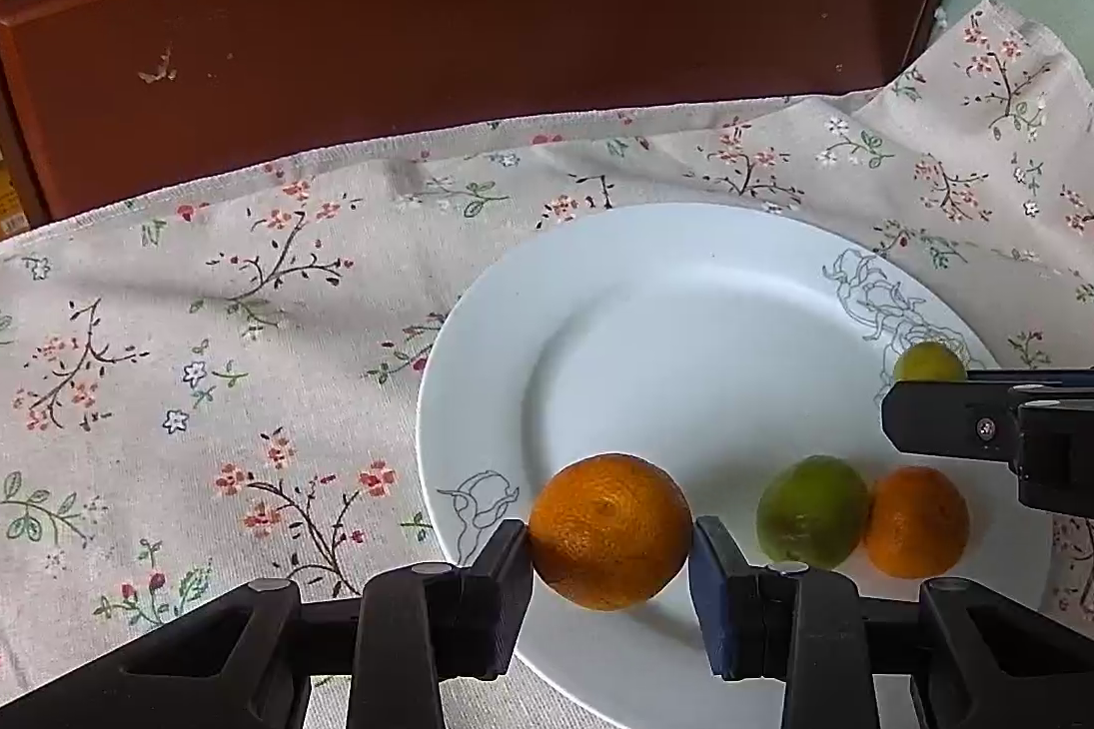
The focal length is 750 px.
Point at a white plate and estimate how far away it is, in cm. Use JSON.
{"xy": [722, 346], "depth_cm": 25.2}
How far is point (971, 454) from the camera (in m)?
0.16
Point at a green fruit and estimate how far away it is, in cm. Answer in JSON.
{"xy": [816, 503], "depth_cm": 18.7}
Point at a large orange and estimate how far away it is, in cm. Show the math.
Location: (611, 521)
Endpoints: (559, 593), (659, 469)
Size in pixels = √((659 - 559)² + (593 - 469)²) = 159 px
Real size ≈ 3.1 cm
Distance = focal length × real size / size in pixels = 750 × 3.1 / 159 = 14.6 cm
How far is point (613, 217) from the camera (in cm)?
27.1
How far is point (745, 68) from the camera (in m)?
0.34
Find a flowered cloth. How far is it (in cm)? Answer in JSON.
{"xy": [123, 413], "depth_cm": 20.2}
